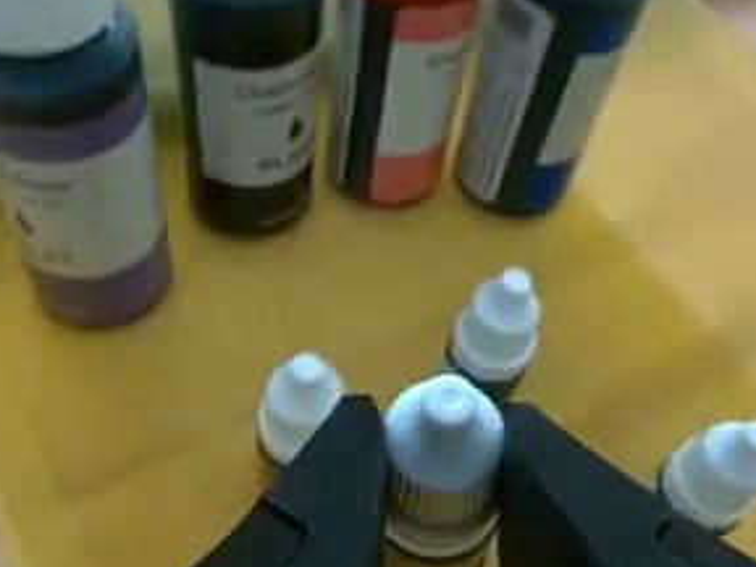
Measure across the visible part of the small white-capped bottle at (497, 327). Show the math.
Physical size ≈ 1.8 cm
Endpoints: (467, 307), (534, 352)
Size in pixels = sqrt((534 - 467)^2 + (352 - 307)^2) = 81 px
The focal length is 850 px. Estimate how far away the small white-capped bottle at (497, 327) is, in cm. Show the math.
Depth = focal length * physical size / size in pixels = 850 * 1.8 / 81 = 18.9 cm
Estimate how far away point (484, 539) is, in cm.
9.9
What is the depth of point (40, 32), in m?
0.141
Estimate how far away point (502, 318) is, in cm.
17.4
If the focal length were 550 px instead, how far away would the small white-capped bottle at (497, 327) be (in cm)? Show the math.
Depth = focal length * physical size / size in pixels = 550 * 1.8 / 81 = 12.2 cm
